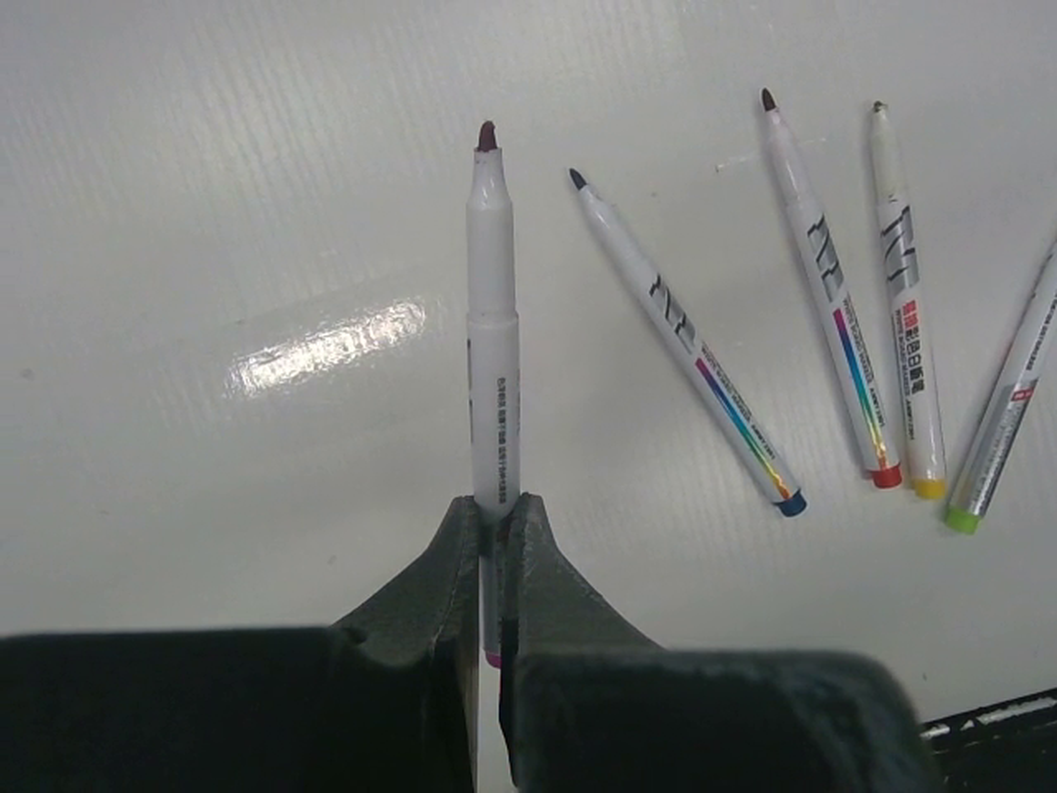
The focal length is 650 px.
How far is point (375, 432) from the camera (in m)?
0.216
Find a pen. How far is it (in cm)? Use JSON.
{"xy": [724, 403], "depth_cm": 20.8}
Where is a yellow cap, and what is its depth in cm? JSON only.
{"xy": [930, 488], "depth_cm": 21.3}
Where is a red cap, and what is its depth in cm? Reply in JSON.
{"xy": [886, 478], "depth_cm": 21.4}
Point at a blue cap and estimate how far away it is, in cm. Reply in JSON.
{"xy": [795, 504], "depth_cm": 21.4}
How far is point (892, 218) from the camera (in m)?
0.201
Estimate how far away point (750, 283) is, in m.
0.208
